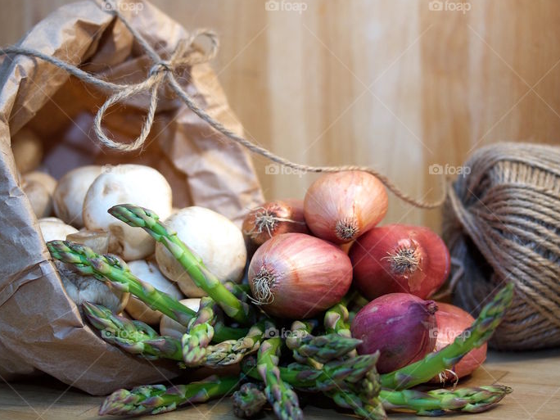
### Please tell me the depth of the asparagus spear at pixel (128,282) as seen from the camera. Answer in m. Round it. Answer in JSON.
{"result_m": 0.53}

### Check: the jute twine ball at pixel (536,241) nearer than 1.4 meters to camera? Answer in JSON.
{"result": true}

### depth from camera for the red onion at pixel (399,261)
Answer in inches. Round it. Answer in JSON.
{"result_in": 22}

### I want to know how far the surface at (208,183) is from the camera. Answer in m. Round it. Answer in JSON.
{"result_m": 0.65}

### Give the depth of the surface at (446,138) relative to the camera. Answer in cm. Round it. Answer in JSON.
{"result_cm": 71}

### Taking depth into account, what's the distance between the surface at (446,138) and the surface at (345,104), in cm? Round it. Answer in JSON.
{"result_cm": 7}

